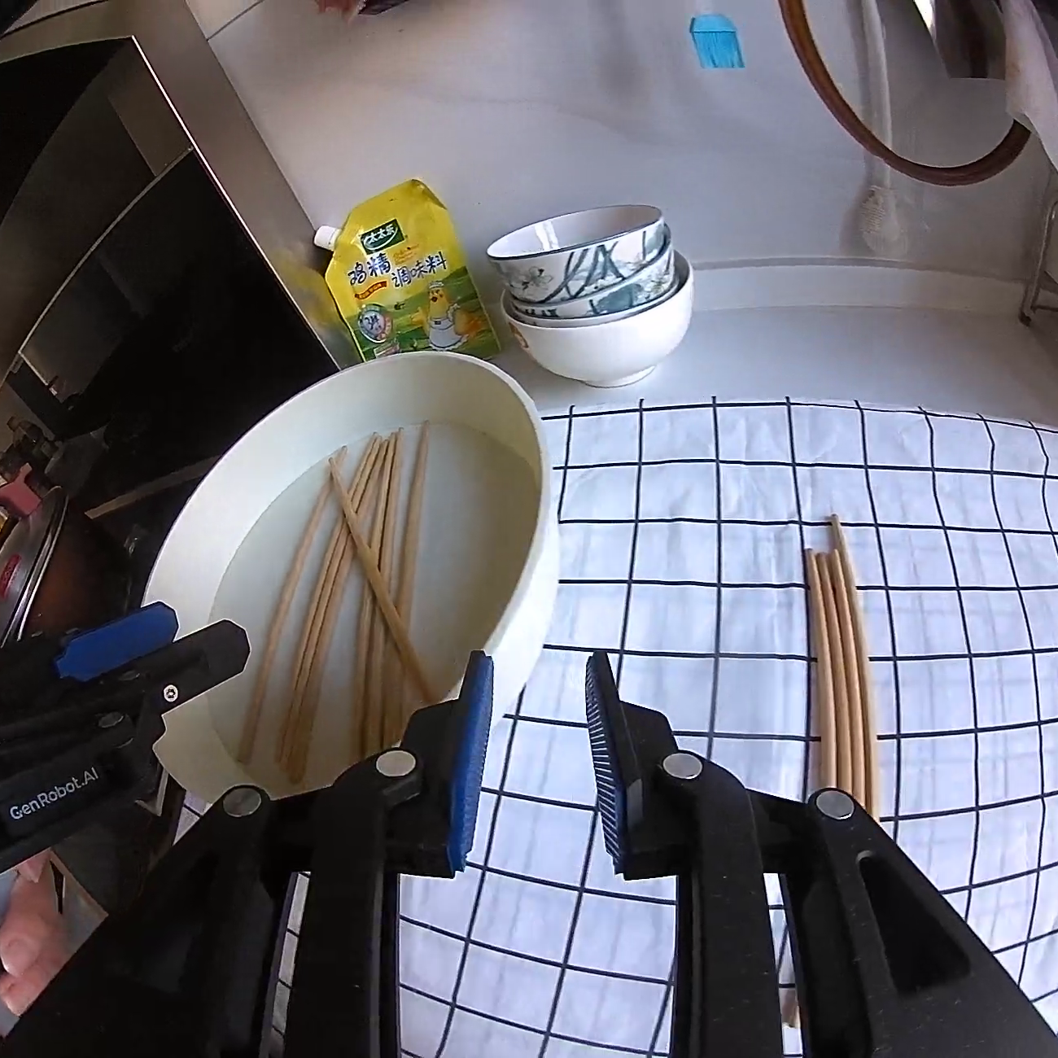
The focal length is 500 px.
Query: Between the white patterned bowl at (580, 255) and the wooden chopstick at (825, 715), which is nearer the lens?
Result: wooden chopstick
